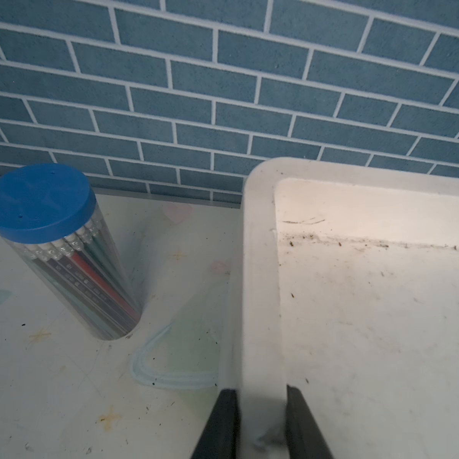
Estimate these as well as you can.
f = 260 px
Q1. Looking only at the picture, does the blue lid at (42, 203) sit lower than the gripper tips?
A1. no

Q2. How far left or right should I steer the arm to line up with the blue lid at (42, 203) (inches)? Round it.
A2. left: 6 in

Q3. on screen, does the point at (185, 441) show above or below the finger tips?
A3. below

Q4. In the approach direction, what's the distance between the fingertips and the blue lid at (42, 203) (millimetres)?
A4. about 118 mm

